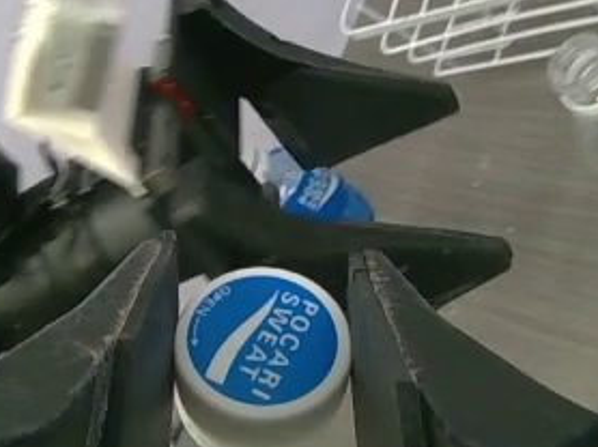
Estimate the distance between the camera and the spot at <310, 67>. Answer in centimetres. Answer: 34.7 cm
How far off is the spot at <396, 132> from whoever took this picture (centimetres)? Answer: 37.2 cm
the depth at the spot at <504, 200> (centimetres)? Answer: 61.8 cm
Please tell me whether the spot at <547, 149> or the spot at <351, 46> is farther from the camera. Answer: the spot at <351, 46>
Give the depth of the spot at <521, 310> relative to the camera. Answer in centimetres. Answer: 57.2 cm
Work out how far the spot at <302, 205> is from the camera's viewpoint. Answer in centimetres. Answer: 51.9 cm
